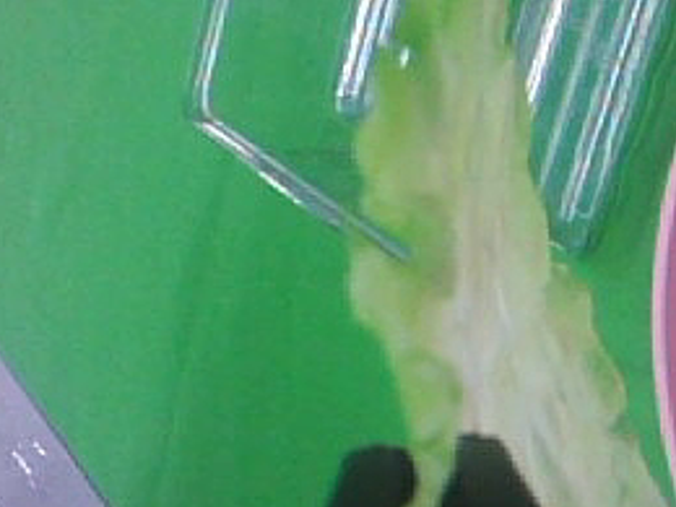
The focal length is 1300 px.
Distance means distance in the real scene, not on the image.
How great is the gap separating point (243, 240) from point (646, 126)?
0.607ft

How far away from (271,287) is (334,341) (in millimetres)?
39

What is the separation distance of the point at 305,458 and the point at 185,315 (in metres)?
0.087

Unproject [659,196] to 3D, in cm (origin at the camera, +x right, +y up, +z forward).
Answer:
(7.7, 1.4, 30.9)

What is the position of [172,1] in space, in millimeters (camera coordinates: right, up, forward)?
(-63, 96, 494)

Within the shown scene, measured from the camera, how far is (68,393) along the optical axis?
1.878 feet

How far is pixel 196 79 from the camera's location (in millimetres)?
385

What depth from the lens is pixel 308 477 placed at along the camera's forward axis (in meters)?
0.431

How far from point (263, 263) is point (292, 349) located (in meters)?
0.033

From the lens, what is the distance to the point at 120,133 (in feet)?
1.731

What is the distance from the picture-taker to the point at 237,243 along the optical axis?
1.514ft

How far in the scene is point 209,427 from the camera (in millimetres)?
479

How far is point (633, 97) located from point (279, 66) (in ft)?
0.489

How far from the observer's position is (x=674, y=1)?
0.992 feet

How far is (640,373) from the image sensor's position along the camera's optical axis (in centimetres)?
31.4

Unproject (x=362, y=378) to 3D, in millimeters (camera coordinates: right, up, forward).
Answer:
(8, -39, 405)

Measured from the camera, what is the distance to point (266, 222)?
17.57 inches

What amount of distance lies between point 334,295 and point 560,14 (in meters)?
0.128
